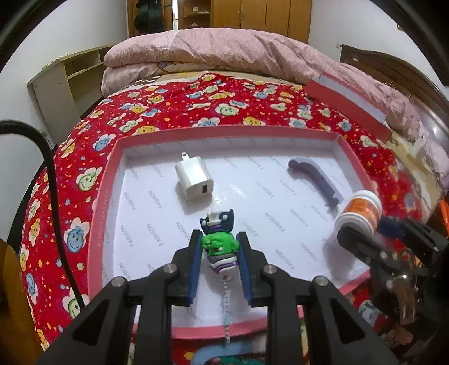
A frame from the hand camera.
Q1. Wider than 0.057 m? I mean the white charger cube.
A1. no

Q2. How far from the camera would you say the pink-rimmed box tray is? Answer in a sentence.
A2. The distance from the camera to the pink-rimmed box tray is 0.14 m.

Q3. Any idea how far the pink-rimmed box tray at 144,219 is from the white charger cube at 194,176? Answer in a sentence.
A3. The distance separating the pink-rimmed box tray at 144,219 and the white charger cube at 194,176 is roughly 0.06 m.

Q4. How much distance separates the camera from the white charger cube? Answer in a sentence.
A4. Judging by eye, the white charger cube is 0.14 m from the camera.

